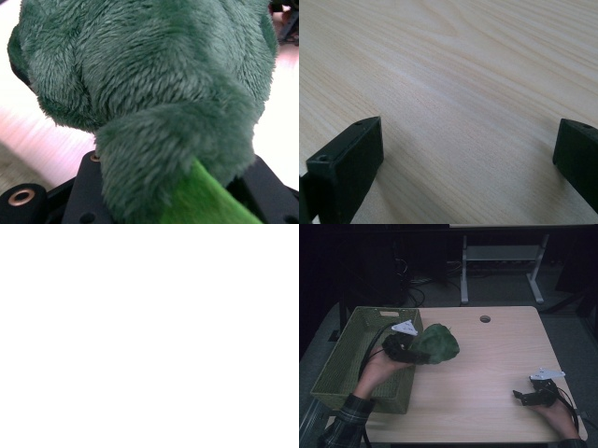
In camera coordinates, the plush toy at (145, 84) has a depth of 6.8cm.
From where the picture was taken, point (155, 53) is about 6.8cm away.
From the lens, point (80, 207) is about 6.1cm away.
